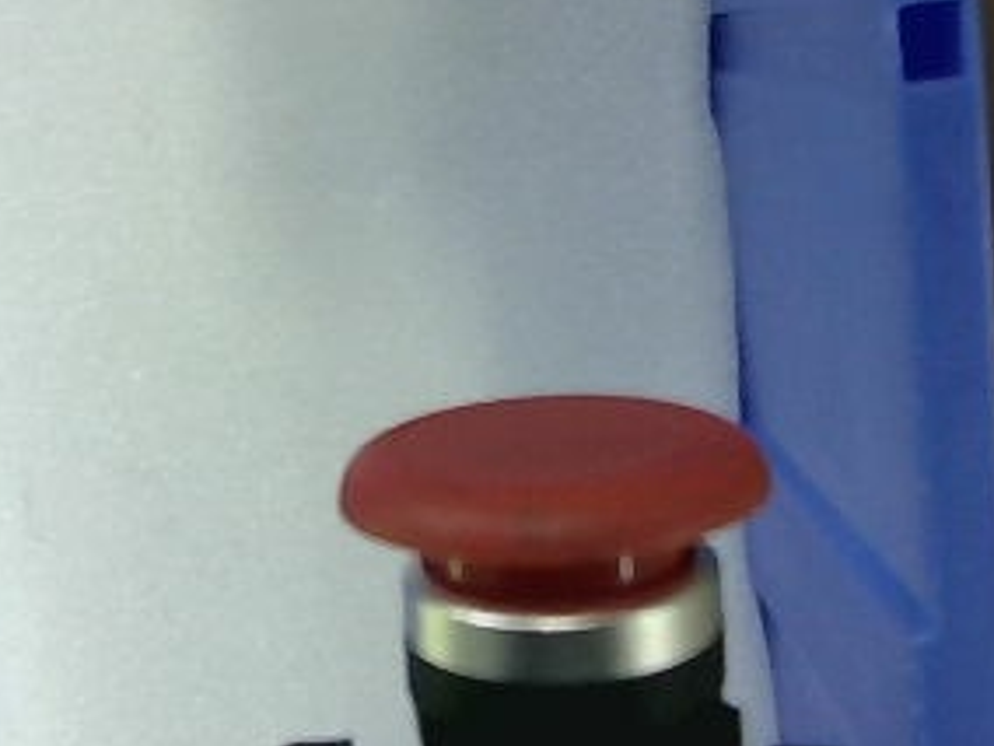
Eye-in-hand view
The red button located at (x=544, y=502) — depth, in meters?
0.134
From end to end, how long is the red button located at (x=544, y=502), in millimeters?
37
